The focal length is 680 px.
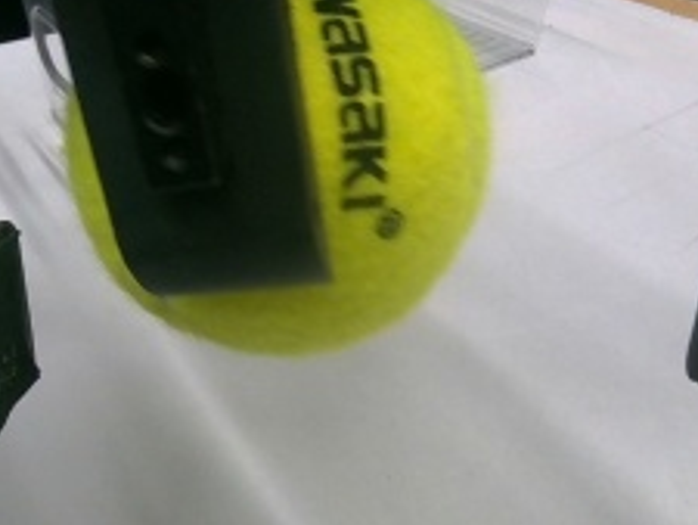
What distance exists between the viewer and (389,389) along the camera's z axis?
19.1 centimetres

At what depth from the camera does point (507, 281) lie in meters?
0.228

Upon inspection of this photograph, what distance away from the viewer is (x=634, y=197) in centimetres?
27.0

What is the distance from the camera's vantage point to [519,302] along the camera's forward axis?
0.220 m

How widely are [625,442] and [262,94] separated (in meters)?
0.150

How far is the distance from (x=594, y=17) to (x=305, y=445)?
0.359m

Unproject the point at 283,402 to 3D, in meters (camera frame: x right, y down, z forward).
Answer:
(-0.018, 0.038, 0.186)

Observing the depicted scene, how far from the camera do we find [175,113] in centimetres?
7.2

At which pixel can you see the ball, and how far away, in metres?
(376, 150), 0.088 metres

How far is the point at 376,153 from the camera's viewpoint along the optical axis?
0.089 meters

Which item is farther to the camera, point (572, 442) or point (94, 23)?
point (572, 442)

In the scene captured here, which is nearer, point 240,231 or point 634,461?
point 240,231

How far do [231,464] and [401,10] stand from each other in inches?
4.80

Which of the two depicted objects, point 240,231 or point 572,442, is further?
point 572,442

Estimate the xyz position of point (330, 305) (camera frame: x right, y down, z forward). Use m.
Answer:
(-0.003, 0.006, 0.097)

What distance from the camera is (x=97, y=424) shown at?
17.8 centimetres

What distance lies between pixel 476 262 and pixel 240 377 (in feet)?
0.300

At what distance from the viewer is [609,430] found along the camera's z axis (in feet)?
0.606
